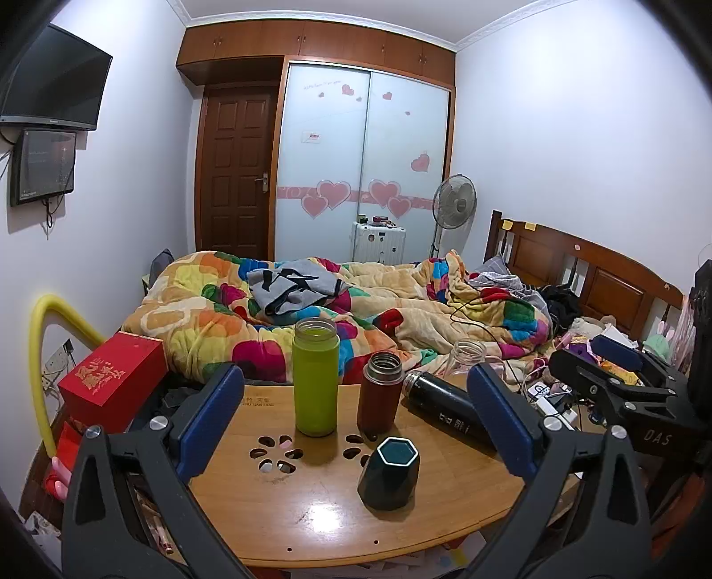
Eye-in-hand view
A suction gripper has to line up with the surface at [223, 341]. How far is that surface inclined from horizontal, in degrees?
34
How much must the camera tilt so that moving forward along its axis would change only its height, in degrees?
70
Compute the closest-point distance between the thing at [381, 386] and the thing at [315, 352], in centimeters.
3
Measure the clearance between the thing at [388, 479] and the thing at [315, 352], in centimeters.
10
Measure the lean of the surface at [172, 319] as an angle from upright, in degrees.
80
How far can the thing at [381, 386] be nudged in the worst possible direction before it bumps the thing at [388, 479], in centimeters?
8
